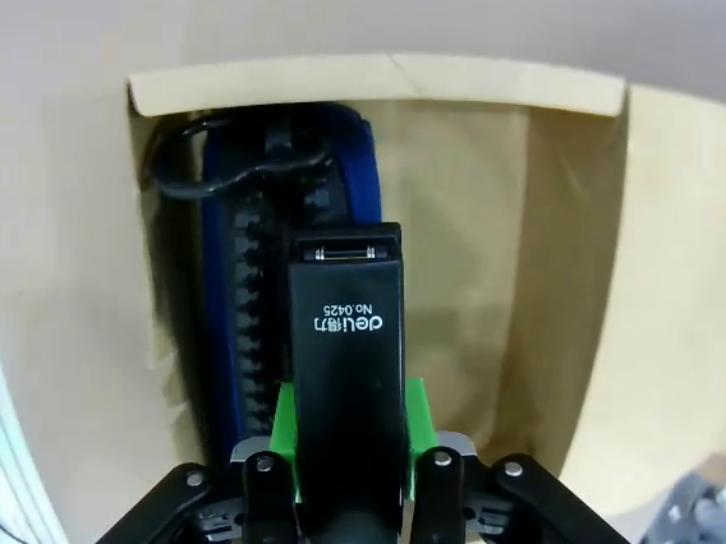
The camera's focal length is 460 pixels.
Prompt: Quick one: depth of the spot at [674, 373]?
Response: 19.9 centimetres

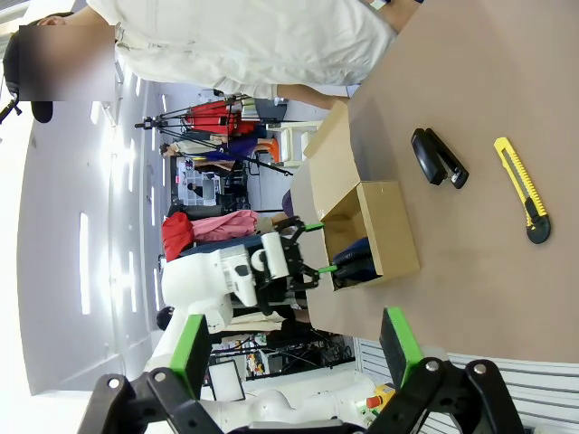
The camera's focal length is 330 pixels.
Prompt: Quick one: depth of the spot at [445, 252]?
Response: 50.1 centimetres

